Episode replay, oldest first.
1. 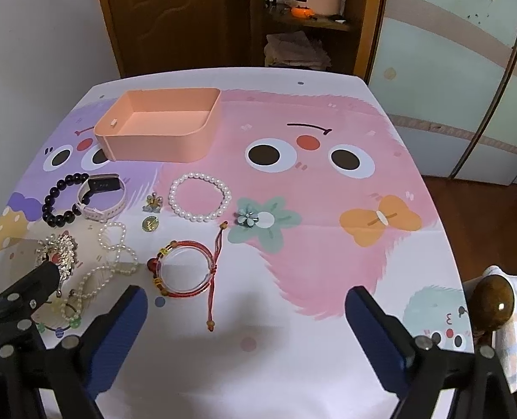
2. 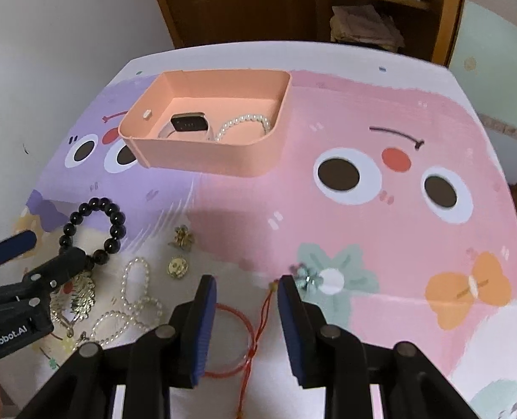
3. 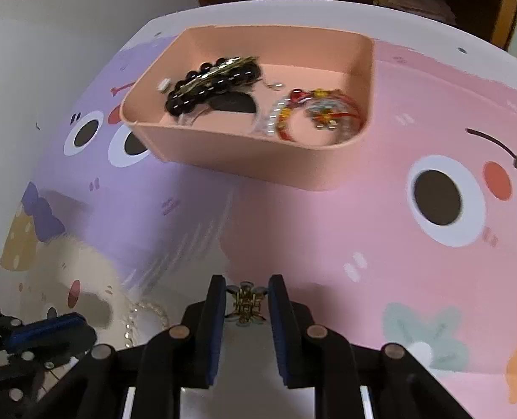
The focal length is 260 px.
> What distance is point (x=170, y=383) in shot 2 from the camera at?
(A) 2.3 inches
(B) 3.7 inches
A
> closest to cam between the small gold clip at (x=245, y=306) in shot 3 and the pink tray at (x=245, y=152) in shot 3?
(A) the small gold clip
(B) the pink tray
A
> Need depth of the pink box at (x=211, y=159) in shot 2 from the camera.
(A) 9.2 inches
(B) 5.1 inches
A
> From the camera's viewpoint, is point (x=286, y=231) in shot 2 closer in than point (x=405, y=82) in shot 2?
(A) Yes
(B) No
A
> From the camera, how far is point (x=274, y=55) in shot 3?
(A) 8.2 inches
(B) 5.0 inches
A
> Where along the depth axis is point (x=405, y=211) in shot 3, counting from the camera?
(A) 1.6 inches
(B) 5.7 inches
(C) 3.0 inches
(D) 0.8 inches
B
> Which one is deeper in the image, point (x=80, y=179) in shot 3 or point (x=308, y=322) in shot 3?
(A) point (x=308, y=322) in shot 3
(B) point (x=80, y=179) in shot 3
B
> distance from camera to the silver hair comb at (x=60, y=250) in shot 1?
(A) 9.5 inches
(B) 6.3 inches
A
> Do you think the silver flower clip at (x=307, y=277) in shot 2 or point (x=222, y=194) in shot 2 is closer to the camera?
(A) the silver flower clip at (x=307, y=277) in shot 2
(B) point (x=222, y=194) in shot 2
A
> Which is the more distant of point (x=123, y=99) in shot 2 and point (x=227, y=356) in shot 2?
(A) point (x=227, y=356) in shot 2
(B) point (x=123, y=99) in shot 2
B
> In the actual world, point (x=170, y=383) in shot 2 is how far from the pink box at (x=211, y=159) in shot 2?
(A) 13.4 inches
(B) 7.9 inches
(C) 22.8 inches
B
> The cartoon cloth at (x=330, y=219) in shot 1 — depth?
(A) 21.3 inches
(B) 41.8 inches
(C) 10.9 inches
C
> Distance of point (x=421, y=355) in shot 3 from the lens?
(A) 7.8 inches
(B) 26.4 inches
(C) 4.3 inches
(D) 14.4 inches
C
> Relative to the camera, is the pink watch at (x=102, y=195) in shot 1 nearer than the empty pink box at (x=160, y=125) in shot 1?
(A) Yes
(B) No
A
